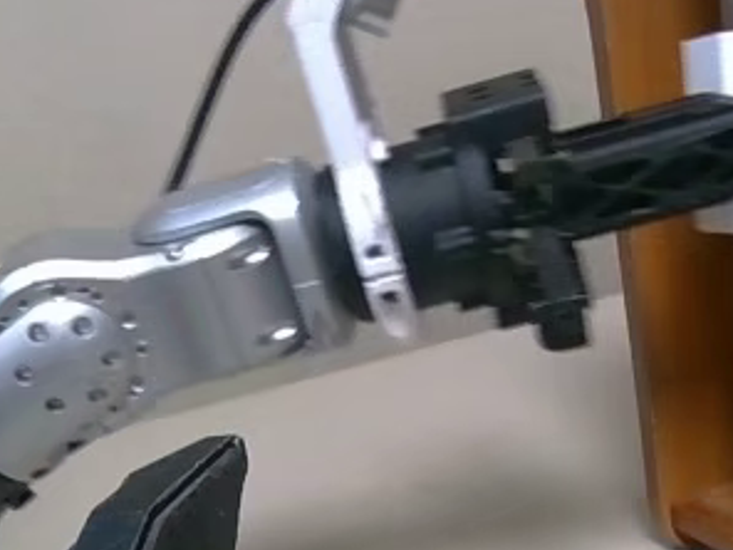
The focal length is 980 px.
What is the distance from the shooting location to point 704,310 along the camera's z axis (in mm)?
345

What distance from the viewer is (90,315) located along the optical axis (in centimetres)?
26.3

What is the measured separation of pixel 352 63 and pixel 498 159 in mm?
48

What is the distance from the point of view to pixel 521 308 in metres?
0.277

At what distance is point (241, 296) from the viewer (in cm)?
27.2

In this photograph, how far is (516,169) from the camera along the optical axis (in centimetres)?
26.5

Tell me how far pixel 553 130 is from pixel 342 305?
0.251 ft

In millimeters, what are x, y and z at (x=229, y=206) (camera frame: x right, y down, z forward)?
(-38, -18, 274)

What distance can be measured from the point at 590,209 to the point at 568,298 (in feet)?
0.081

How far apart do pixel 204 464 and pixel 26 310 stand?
7.09 inches

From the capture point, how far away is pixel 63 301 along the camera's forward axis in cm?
26.2

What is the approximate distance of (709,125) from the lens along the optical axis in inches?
10.07

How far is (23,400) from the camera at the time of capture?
269mm

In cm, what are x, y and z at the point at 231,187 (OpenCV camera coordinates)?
(-3.8, -2.4, 28.0)

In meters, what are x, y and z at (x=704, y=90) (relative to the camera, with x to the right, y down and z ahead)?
(0.093, -0.050, 0.272)

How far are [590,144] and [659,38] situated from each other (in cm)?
9.1

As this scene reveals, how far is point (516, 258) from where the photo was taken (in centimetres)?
26.9
